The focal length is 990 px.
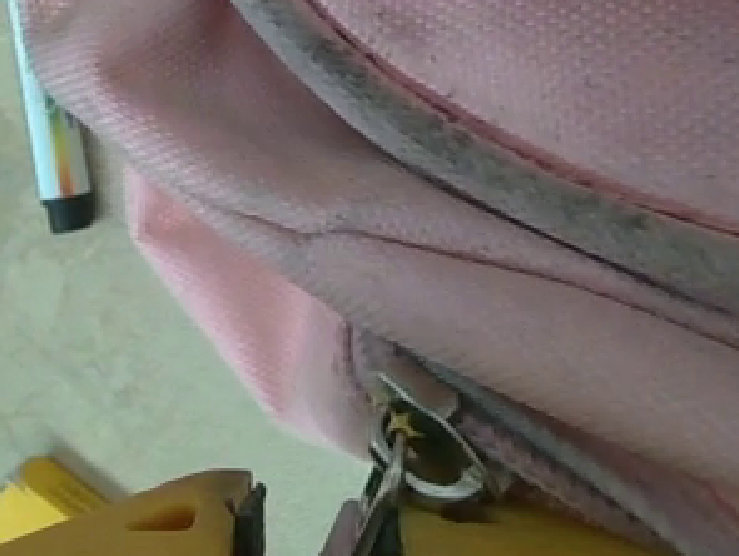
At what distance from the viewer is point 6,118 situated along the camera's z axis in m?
0.217

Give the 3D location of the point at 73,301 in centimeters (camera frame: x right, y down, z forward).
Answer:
(-6.6, 0.5, 21.7)

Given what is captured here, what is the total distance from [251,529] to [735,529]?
38 millimetres

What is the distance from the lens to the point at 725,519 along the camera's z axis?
0.245 feet

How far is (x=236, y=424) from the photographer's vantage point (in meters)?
0.199

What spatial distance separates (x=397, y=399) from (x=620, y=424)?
0.062 feet

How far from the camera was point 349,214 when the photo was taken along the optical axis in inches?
3.03

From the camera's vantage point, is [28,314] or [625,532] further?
[28,314]

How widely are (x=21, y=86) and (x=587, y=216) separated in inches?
6.87

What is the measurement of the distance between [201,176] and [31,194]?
0.492 ft

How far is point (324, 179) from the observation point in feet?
0.259

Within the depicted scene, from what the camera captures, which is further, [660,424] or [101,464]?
[101,464]

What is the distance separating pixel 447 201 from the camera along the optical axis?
0.076 meters

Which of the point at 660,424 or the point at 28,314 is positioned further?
the point at 28,314

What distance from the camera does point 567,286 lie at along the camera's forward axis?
7.3 centimetres

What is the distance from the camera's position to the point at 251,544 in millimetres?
86

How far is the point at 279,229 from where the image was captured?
0.266 feet

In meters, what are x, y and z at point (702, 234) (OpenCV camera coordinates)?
(0.022, -0.003, 0.066)

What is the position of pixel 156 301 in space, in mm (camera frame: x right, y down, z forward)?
(-44, 5, 203)

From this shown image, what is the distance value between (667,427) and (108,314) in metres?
0.161
